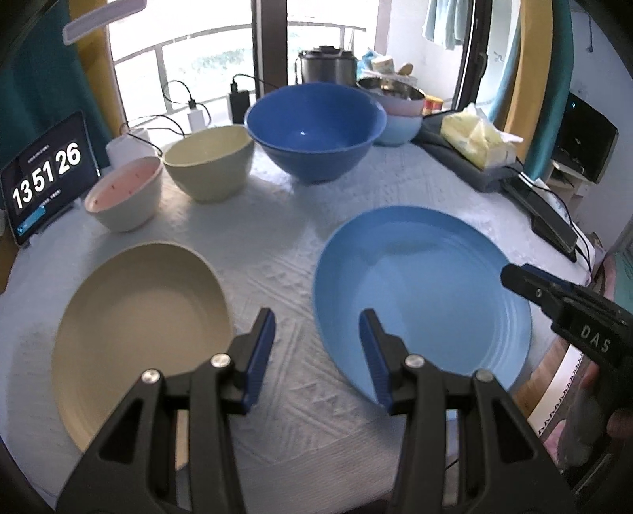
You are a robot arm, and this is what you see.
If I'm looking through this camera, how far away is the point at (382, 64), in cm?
Depth: 36.4 centimetres.
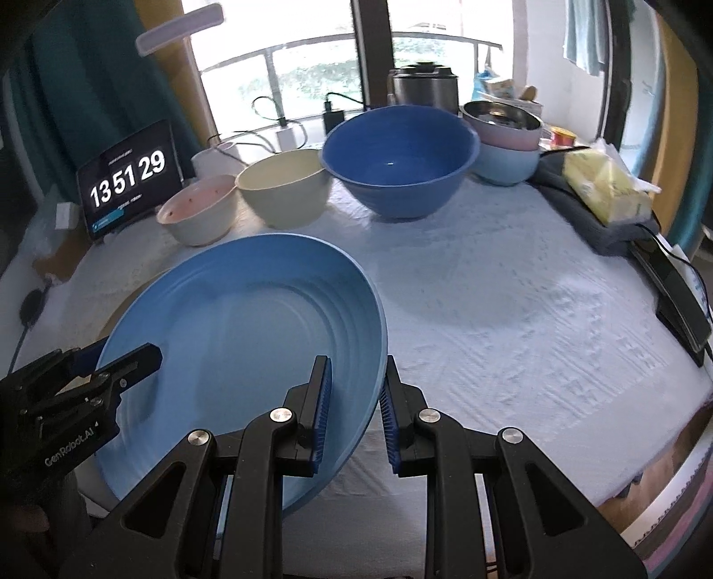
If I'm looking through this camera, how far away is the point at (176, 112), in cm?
Depth: 36.0 centimetres.
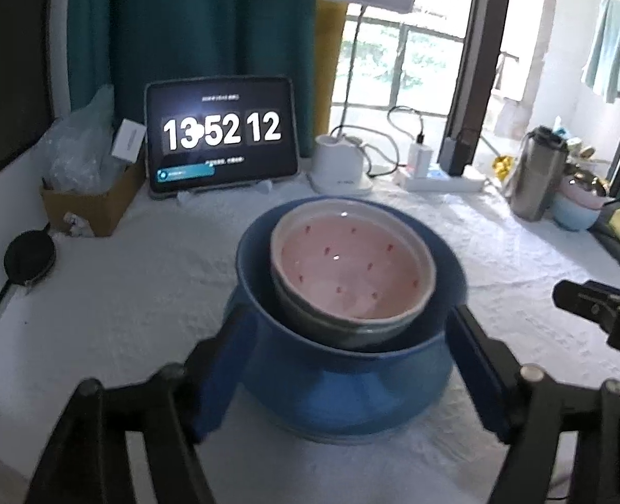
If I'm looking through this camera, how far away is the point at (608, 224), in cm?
Depth: 42.7 centimetres.
